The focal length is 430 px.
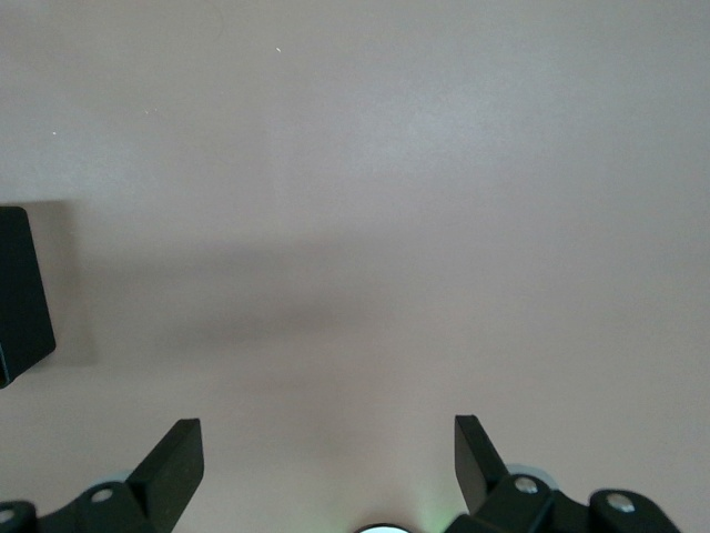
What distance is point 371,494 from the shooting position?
2.300 ft

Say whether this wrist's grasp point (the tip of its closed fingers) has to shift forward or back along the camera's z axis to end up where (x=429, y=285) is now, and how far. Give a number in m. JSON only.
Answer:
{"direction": "forward", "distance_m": 0.463}

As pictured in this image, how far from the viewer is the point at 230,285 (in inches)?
25.06

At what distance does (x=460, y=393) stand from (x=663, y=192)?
40.4 cm

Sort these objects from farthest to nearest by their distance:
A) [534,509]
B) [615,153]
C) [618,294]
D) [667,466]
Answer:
[667,466] > [618,294] > [615,153] > [534,509]

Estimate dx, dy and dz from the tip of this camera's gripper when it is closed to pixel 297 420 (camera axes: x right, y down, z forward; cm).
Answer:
(-8.4, 18.1, 51.4)

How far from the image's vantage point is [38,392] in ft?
2.233

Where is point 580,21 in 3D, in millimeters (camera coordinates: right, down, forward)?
(287, -318, 548)

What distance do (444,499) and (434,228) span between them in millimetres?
445

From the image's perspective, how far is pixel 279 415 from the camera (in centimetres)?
67.7

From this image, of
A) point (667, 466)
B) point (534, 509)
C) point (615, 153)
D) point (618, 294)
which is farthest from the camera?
point (667, 466)

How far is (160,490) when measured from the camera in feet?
0.387

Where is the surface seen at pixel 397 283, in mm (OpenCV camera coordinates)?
(58, 23, 627)

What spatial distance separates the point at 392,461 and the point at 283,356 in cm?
24.5

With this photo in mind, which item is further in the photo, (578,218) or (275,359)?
(275,359)

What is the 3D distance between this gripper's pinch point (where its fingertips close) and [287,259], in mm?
476

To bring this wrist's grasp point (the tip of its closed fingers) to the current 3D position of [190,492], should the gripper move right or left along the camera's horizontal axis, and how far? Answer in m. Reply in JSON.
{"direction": "left", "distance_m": 0.043}

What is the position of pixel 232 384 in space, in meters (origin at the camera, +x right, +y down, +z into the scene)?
(-0.196, 0.182, 0.669)

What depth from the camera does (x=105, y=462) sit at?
703mm

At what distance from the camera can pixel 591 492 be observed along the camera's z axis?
686mm

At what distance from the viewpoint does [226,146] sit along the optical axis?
0.595m

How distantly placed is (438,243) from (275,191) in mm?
243

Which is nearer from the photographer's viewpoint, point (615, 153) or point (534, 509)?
point (534, 509)

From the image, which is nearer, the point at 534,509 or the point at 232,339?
the point at 534,509

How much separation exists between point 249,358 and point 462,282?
13.43 inches

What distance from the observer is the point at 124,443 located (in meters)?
0.695

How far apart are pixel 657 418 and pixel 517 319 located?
276mm
